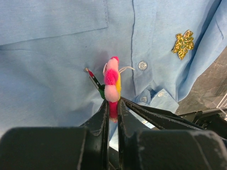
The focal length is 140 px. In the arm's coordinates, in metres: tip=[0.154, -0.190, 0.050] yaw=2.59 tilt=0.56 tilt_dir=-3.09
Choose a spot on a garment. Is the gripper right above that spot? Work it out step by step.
Garment: at (53, 53)
Where the gripper would land: (101, 87)
Gap right in the picture: about -0.045 m
Gap up in the picture: about 0.051 m
Picture right, in the arm's axes = (cos(yaw), sin(yaw)) = (cos(2.59), sin(2.59)) = (-0.852, 0.524)
Picture up, in the arm's axes = (-sin(yaw), cos(yaw)) = (-0.524, -0.852)
Move = gap right * picture right + gap up * picture up = -0.045 * (-0.852, 0.524) + 0.051 * (-0.524, -0.852) = (0.012, -0.067) m
Goal = tip + move = (0.154, -0.190) + (0.012, -0.067) = (0.166, -0.257) m
Length of the move = sqrt(0.012^2 + (-0.067)^2) = 0.068 m
Lined up (within 0.02 m)? 0.068 >= 0.02, so no
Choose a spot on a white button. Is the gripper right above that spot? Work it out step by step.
White button: at (142, 65)
Where the gripper would land: (101, 87)
Gap right in the picture: about 0.064 m
Gap up in the picture: about 0.016 m
Picture right, in the arm's axes = (cos(yaw), sin(yaw)) = (cos(2.59), sin(2.59)) = (-0.852, 0.524)
Picture up, in the arm's axes = (-sin(yaw), cos(yaw)) = (-0.524, -0.852)
Move = gap right * picture right + gap up * picture up = 0.064 * (-0.852, 0.524) + 0.016 * (-0.524, -0.852) = (-0.063, 0.020) m
Goal = tip + move = (0.154, -0.190) + (-0.063, 0.020) = (0.091, -0.170) m
Length of the move = sqrt((-0.063)^2 + 0.020^2) = 0.066 m
Lined up (within 0.02 m)? 0.066 >= 0.02, so no
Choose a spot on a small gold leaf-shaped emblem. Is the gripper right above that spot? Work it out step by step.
Small gold leaf-shaped emblem: at (183, 44)
Where the gripper would land: (101, 87)
Gap right in the picture: about 0.135 m
Gap up in the picture: about 0.036 m
Picture right, in the arm's axes = (cos(yaw), sin(yaw)) = (cos(2.59), sin(2.59)) = (-0.852, 0.524)
Picture up, in the arm's axes = (-sin(yaw), cos(yaw)) = (-0.524, -0.852)
Move = gap right * picture right + gap up * picture up = 0.135 * (-0.852, 0.524) + 0.036 * (-0.524, -0.852) = (-0.134, 0.040) m
Goal = tip + move = (0.154, -0.190) + (-0.134, 0.040) = (0.020, -0.150) m
Length of the move = sqrt((-0.134)^2 + 0.040^2) = 0.140 m
Lined up (within 0.02 m)? 0.140 >= 0.02, so no
